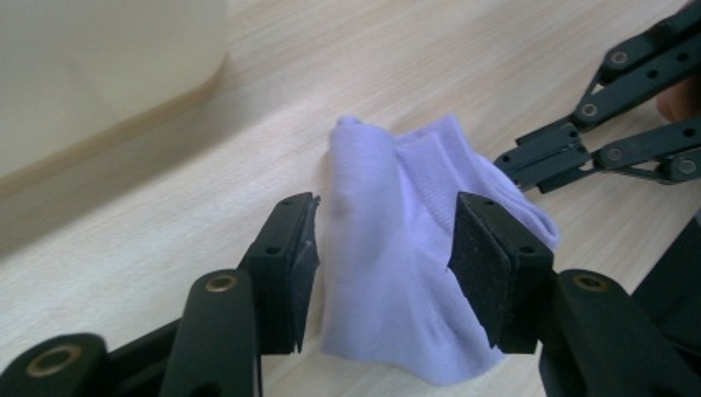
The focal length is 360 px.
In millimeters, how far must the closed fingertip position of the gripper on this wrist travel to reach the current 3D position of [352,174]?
24

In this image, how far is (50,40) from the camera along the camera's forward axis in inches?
3.38

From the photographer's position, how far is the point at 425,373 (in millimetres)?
138

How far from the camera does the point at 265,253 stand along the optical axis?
0.234ft

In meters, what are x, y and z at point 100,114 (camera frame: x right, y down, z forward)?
(-0.086, -0.029, 0.123)

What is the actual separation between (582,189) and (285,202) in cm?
17.4

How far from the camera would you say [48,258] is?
0.123 m

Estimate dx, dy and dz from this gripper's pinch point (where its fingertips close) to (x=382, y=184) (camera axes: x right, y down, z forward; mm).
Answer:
(2, -13, 17)

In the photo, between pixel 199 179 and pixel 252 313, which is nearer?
pixel 252 313

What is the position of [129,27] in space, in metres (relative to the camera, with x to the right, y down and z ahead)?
(-0.060, -0.047, 0.097)

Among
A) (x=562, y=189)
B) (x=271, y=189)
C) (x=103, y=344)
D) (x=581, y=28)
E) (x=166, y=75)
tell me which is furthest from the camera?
(x=581, y=28)

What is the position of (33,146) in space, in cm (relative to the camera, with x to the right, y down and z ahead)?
(-10.3, -1.7, 11.6)

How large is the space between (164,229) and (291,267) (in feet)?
0.278

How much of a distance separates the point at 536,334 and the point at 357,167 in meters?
0.077

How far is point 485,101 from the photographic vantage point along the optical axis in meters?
0.191

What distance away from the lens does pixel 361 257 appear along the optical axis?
0.128 metres

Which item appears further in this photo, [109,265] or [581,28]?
[581,28]

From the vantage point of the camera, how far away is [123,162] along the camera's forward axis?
13.6cm

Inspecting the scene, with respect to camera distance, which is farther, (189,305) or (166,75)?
(166,75)

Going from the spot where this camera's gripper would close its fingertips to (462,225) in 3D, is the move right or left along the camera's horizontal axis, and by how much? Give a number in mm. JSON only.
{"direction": "right", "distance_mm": 19}

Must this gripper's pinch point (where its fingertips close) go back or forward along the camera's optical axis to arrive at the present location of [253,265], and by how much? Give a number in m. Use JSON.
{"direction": "back", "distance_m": 0.042}

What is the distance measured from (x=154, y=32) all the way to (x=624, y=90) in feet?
0.552

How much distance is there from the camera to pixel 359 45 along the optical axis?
17.8 centimetres

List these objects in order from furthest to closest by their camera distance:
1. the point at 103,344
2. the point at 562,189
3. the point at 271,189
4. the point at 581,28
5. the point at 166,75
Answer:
1. the point at 581,28
2. the point at 562,189
3. the point at 271,189
4. the point at 166,75
5. the point at 103,344

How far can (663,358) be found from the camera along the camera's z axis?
5.1cm

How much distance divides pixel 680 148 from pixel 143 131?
20.3cm

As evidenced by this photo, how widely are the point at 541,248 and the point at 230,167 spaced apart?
117mm
